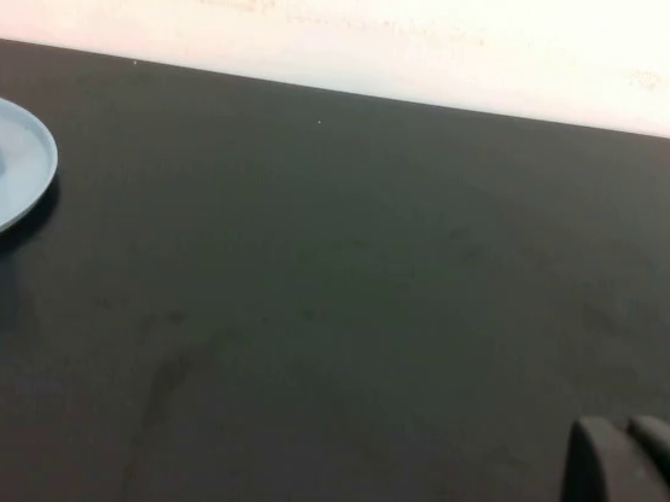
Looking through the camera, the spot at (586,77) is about 56 centimeters away.
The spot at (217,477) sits 30 centimeters from the camera.
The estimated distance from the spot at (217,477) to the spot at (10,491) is 8 centimeters.
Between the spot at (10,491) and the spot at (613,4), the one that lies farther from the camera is the spot at (613,4).
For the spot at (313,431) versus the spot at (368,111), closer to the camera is the spot at (313,431).
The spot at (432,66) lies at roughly 55 centimeters from the camera.
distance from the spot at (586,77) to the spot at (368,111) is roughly 17 centimeters
